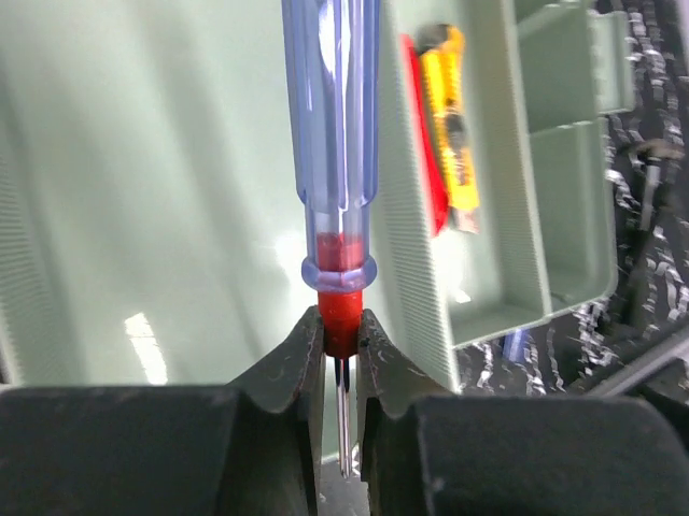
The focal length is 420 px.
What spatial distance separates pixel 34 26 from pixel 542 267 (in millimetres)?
305

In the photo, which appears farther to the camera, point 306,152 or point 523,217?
point 523,217

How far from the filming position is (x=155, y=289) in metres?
0.186

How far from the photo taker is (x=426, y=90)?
29.0 centimetres

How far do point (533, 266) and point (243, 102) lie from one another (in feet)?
0.725

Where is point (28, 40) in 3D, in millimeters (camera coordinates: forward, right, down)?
(163, -124, -87)

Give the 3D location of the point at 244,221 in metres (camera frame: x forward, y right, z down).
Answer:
(0.197, -0.047, -0.019)

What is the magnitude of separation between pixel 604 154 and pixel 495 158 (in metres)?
0.148

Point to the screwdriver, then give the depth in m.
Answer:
(332,129), 0.098 m

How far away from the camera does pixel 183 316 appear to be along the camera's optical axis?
7.51 inches

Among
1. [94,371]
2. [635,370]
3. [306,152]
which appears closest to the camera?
[306,152]

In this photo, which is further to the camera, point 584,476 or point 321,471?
point 321,471

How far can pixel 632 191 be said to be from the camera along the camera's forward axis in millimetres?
543

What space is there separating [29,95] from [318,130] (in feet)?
0.458

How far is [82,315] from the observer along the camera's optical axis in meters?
0.176

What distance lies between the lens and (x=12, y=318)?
5.60 inches

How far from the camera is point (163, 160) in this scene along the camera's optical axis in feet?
0.599

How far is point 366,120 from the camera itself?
10.1cm
